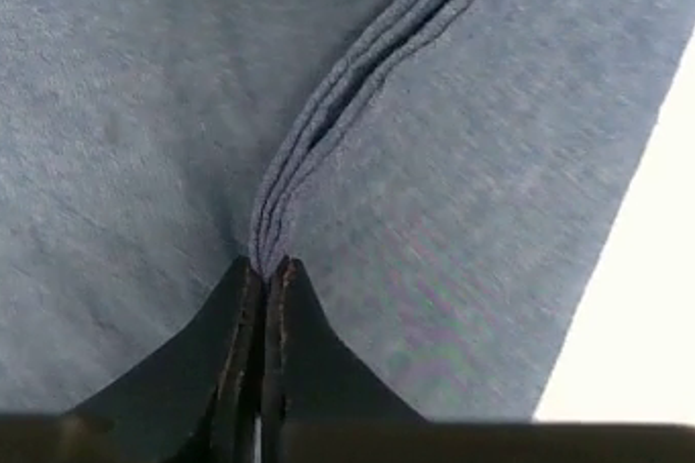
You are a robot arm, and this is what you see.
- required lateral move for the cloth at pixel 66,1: left
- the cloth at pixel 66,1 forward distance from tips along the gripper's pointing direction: 30 millimeters
